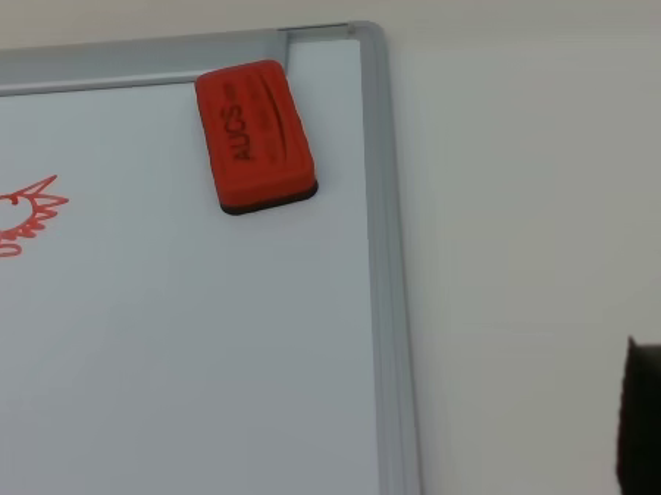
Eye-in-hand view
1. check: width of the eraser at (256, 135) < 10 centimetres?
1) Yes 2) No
1) Yes
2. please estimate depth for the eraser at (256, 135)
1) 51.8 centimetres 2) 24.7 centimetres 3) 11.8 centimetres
1) 51.8 centimetres
